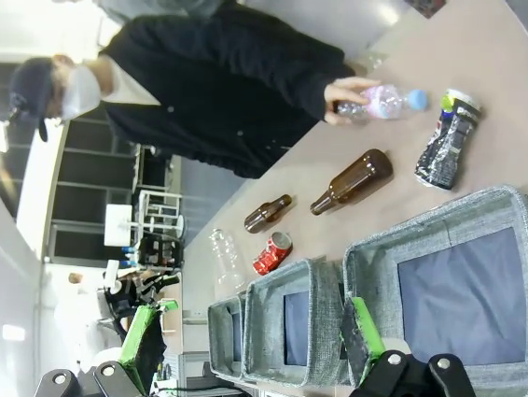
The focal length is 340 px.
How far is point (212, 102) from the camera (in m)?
0.85
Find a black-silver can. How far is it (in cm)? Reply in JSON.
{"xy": [437, 168], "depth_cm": 37.6}
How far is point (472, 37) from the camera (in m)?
0.35
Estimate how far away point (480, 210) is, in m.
0.33
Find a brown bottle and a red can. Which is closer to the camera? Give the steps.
Brown bottle: at (366, 173), depth ≈ 51.0 cm
Red can: at (279, 247), depth ≈ 78.1 cm
Comparison: 51.0 < 78.1
Answer: brown bottle
